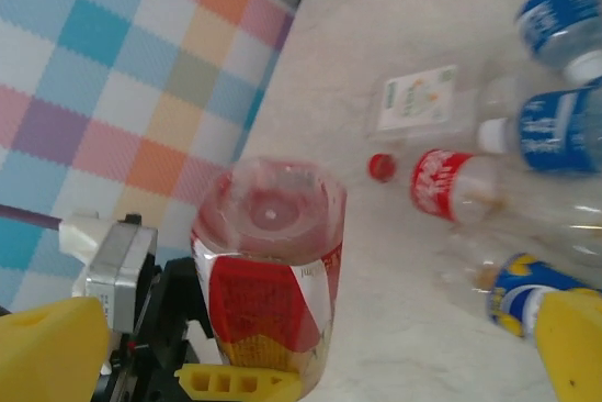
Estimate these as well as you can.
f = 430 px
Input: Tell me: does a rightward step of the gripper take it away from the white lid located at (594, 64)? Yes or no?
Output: No
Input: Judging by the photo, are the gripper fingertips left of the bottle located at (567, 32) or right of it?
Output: Left
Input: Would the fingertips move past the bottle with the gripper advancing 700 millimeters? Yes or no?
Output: Yes
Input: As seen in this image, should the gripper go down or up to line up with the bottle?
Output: Up
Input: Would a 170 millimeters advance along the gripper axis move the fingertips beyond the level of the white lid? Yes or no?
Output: No
